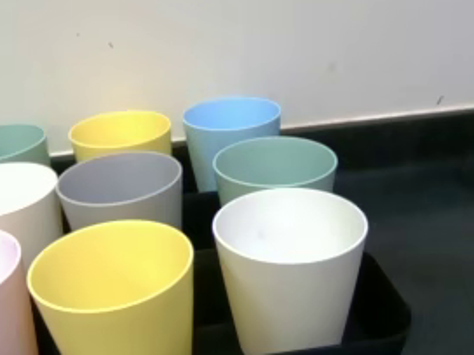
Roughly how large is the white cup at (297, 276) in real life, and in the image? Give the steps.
Physical size ≈ 8.5 cm
Edge pixels: (285, 189), (307, 347)
Apparent size = √((307 − 285)² + (347 − 189)²) = 160 px
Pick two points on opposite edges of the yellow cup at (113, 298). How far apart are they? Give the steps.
Physical size ≈ 6.3 cm
Edge pixels: (41, 310), (191, 287)
Apparent size = √((191 − 41)² + (310 − 287)²) = 152 px
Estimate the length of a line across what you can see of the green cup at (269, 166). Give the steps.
Physical size ≈ 7.5 cm
Edge pixels: (214, 173), (337, 159)
Apparent size = √((337 − 214)² + (173 − 159)²) = 124 px
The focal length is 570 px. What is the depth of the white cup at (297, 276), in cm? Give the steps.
Distance from the camera = focal length × physical size ÷ apparent size = 570 × 8.5 ÷ 160 = 30.3 cm
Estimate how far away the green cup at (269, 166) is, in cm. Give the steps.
Distance from the camera = focal length × physical size ÷ apparent size = 570 × 7.5 ÷ 124 = 34.5 cm
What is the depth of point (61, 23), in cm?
43.1
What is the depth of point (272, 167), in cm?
37.3
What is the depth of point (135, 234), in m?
0.284
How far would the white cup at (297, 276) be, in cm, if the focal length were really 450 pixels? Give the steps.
Distance from the camera = focal length × physical size ÷ apparent size = 450 × 8.5 ÷ 160 = 23.9 cm
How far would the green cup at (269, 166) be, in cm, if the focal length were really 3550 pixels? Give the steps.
Distance from the camera = focal length × physical size ÷ apparent size = 3550 × 7.5 ÷ 124 = 214.7 cm
